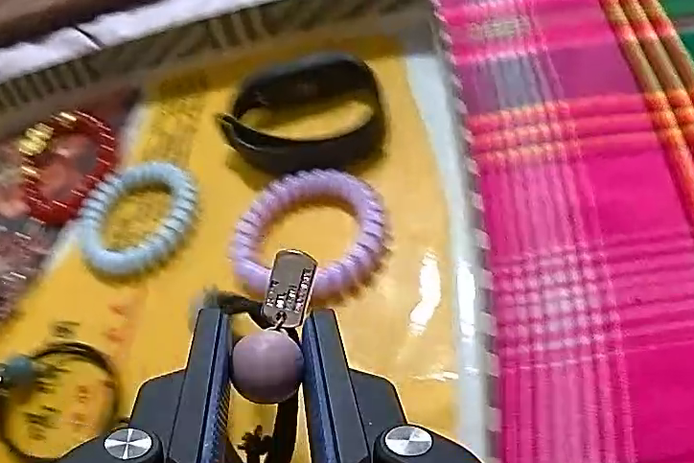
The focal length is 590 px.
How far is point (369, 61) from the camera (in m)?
0.26
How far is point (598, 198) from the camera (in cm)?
17.3
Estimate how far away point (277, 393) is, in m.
0.11
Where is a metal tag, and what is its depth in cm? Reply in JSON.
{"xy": [292, 284], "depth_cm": 12.8}
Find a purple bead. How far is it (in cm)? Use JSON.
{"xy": [265, 367], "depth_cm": 10.8}
